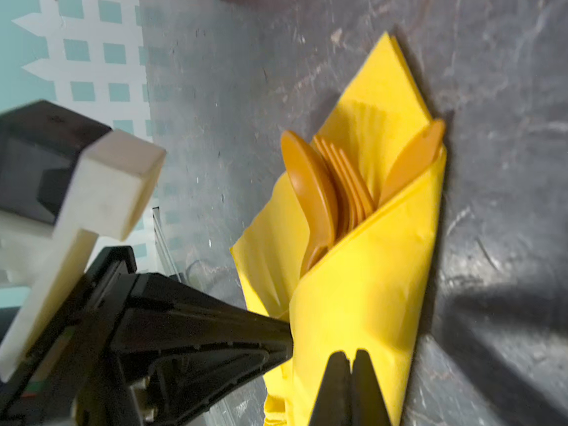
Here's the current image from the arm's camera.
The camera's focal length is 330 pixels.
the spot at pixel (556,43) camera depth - 0.053 m.
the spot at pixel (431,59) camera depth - 0.080 m.
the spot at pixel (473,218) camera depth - 0.077 m.
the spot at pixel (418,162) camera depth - 0.083 m.
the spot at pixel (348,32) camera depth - 0.109 m.
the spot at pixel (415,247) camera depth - 0.089 m.
